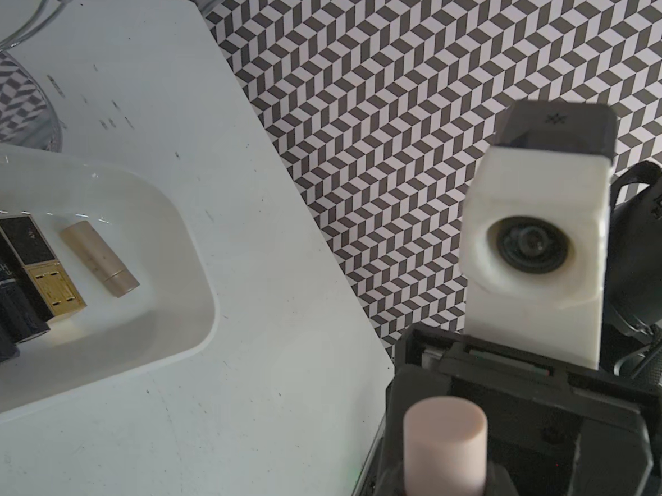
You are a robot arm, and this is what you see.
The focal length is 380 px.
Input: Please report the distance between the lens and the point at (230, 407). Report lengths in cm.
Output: 44.7 cm
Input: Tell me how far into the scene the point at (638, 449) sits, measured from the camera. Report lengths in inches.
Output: 3.5 in
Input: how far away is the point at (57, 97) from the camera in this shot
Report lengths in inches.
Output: 17.9 in
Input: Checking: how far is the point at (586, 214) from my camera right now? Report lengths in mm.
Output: 81 mm
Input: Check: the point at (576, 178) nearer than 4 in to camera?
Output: Yes
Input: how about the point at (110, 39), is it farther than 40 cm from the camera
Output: Yes
